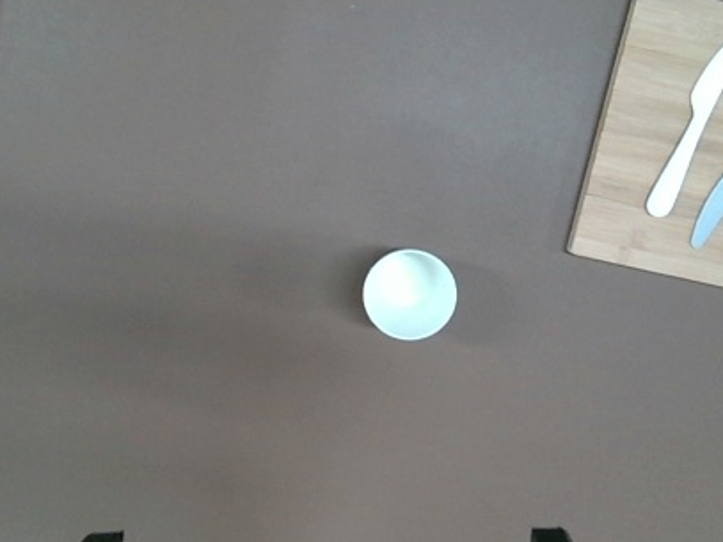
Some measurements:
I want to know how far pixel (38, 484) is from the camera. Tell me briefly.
Maybe 27.7 inches.
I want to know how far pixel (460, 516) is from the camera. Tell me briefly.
Maybe 27.1 inches.
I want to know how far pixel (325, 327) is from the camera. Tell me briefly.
Maybe 26.1 inches.
